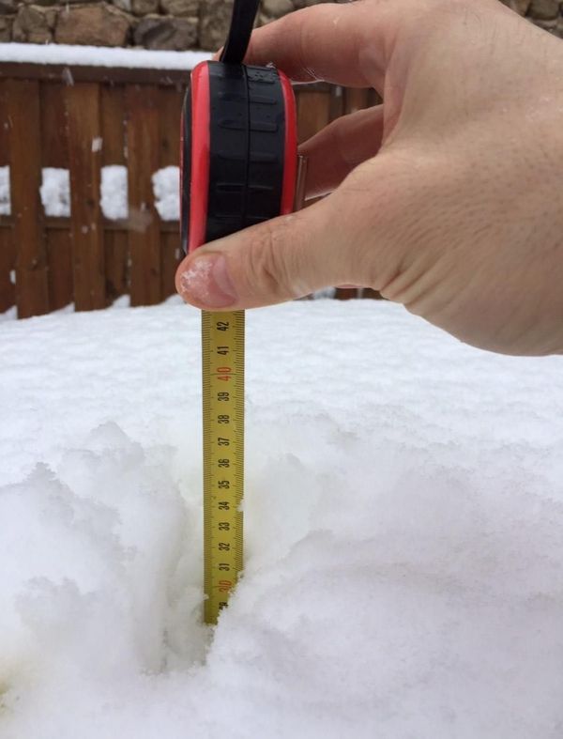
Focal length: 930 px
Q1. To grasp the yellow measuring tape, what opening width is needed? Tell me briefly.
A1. 1.7 centimetres wide.

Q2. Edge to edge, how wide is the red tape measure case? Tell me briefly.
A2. Probably around 4.6 centimetres.

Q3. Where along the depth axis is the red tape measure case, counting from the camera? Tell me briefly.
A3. Somewhere near 36.5 centimetres.

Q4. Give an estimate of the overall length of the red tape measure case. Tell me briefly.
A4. 6.9 centimetres end to end.

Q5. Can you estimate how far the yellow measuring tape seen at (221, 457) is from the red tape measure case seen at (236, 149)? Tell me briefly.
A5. I'd say 13.9 centimetres.

